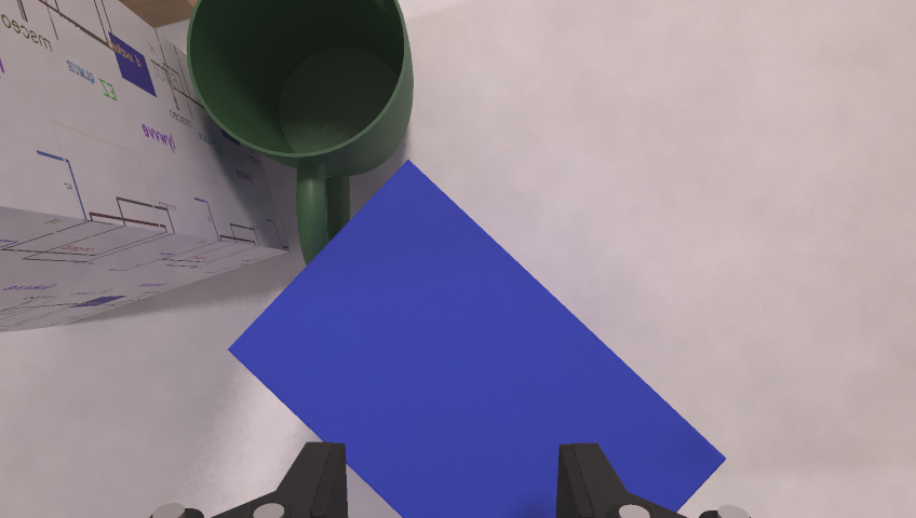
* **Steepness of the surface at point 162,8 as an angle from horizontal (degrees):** 90
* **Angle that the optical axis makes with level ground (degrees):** 88
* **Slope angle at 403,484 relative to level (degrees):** 0
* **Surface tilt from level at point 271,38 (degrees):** 85
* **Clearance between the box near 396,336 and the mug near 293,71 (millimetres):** 5
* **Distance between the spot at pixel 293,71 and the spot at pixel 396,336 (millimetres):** 185
